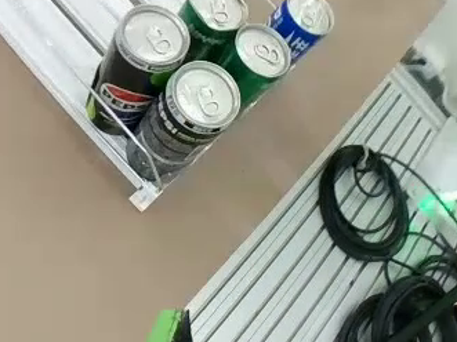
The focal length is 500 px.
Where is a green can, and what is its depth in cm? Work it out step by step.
Pixel: (213, 11)
Edges: (182, 6), (232, 38)
Span in pixels = √((232 - 182)² + (38 - 6)²) = 59 px
True span ≈ 4.9 cm
Distance from the camera = focal length · true span / span in pixels = 500 · 4.9 / 59 = 41.5 cm
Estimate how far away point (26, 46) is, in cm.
44.9
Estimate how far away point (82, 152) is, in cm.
44.9
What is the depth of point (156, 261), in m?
0.449
